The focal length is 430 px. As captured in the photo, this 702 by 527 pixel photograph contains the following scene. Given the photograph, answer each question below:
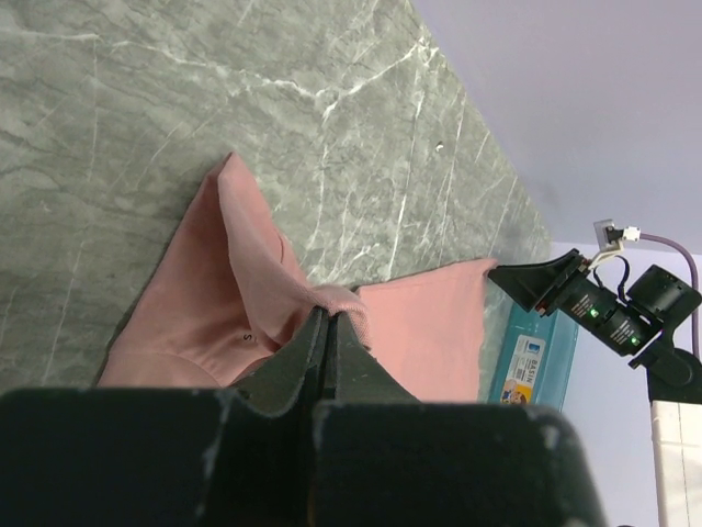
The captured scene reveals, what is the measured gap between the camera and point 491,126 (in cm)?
59.1

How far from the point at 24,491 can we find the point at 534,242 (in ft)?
3.014

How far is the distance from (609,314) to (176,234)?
54.0 cm

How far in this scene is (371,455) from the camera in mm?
31

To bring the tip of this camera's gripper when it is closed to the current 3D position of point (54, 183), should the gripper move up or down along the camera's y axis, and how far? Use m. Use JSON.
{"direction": "up", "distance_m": 0.057}

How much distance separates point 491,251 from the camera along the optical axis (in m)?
0.675

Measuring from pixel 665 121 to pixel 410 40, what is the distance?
1.025 ft

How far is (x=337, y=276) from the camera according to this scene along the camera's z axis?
1.246 ft

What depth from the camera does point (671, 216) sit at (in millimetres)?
711

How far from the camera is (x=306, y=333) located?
0.115 metres

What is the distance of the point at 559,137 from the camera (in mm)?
576

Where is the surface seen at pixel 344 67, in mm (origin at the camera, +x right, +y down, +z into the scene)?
(-4, -163, 350)

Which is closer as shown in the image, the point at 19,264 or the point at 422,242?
the point at 19,264

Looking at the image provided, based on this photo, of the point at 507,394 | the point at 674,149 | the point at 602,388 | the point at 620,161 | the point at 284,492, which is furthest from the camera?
the point at 602,388

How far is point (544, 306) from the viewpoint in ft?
1.945

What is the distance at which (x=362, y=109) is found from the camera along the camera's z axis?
0.375 meters

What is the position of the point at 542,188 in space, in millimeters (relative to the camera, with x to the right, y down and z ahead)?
(334, -135, 741)

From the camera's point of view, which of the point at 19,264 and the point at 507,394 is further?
the point at 507,394

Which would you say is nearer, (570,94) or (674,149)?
(570,94)

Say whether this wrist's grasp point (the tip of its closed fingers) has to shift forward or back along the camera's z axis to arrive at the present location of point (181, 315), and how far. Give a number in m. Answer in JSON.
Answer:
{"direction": "forward", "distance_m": 0.112}

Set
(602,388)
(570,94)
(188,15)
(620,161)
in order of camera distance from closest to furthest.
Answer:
1. (188,15)
2. (570,94)
3. (620,161)
4. (602,388)

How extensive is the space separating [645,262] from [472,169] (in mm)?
565

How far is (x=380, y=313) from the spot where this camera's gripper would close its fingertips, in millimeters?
292

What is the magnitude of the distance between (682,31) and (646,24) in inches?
1.16

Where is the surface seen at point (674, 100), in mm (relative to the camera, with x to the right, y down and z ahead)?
(344, -176, 450)

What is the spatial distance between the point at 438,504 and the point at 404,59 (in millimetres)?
444

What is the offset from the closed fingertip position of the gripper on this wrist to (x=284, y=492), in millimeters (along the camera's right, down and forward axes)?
(-3, 15, -88)
